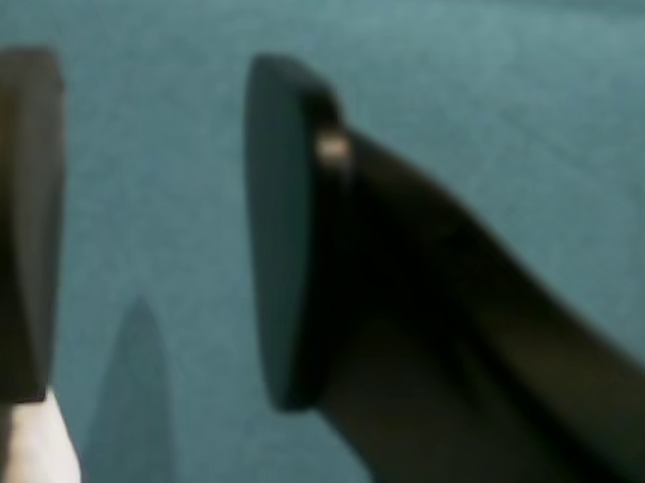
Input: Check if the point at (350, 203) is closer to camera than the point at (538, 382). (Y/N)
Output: N
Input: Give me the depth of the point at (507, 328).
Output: approximately 0.073 m
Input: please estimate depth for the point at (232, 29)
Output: approximately 0.156 m
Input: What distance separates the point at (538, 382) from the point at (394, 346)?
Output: approximately 0.020 m
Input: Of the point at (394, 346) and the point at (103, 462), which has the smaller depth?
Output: the point at (394, 346)
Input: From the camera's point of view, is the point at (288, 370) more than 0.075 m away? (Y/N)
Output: Y
